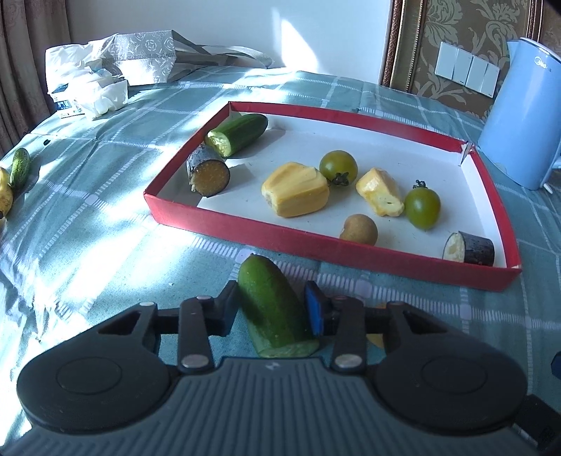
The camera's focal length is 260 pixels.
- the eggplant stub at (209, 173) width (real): 4.4 centimeters.
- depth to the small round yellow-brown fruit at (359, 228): 17.5 centimeters.
